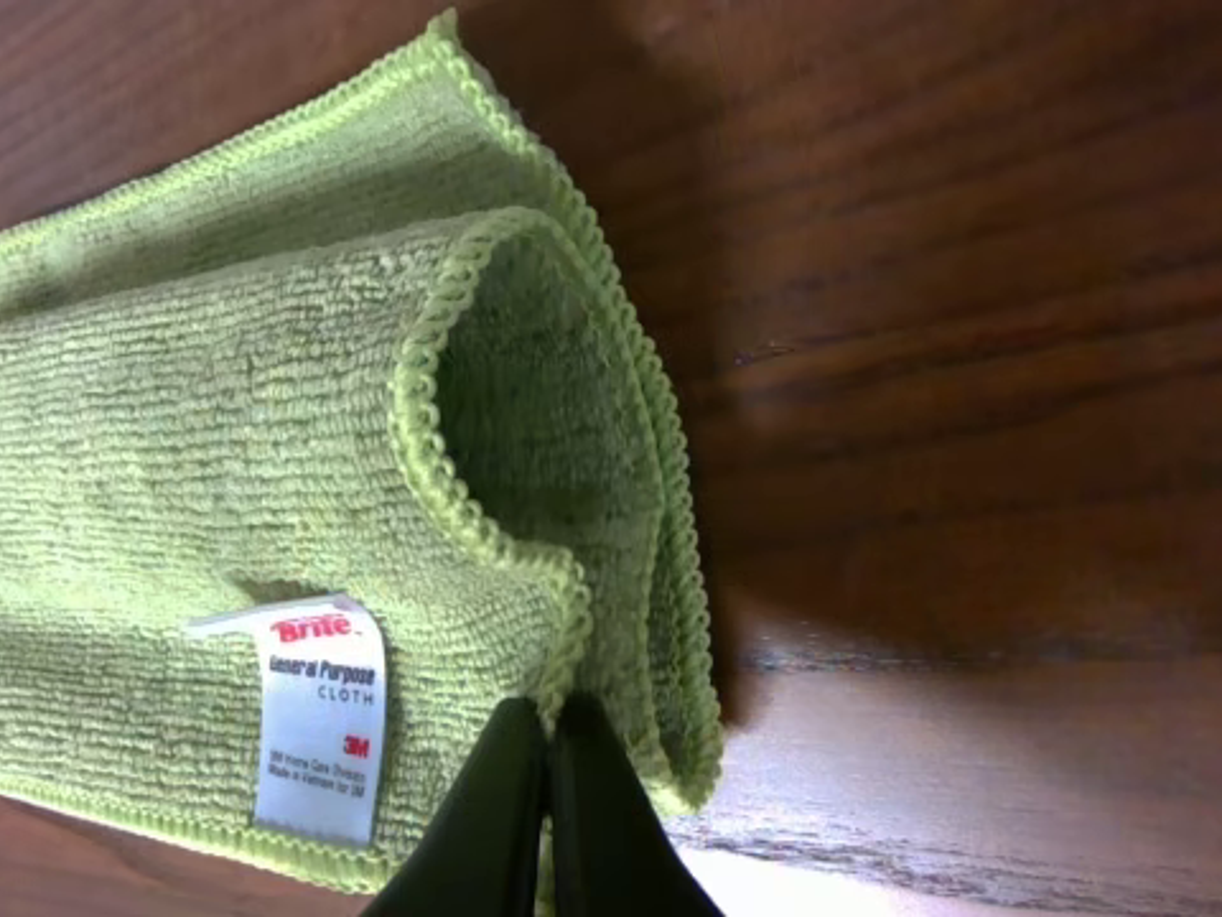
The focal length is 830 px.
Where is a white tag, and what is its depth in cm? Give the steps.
Pixel: (322, 648)
Endpoints: (277, 605), (329, 842)
Apparent size = sqrt((329 - 277)**2 + (842 - 605)**2) = 243 px
Actual size ~ 3.8 cm
Depth = focal length * actual size / apparent size = 830 * 3.8 / 243 = 13.0 cm
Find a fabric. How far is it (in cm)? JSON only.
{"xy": [281, 380], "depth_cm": 10.1}
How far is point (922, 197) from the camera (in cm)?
9.6
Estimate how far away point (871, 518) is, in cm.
10.3
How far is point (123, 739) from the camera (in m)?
0.148
